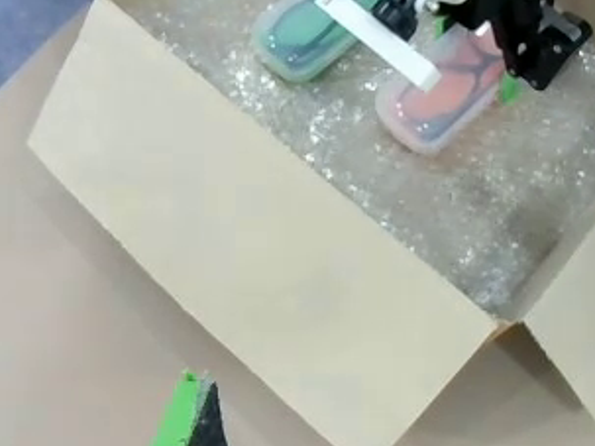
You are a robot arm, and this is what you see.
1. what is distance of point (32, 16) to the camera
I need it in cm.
About 166.2 cm
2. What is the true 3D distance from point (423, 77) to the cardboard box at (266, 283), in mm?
About 157 mm
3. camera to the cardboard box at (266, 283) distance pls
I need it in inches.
About 17.1 in
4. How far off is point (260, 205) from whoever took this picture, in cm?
About 42.9 cm
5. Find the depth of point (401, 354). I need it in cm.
About 40.1 cm
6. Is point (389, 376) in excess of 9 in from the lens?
Yes
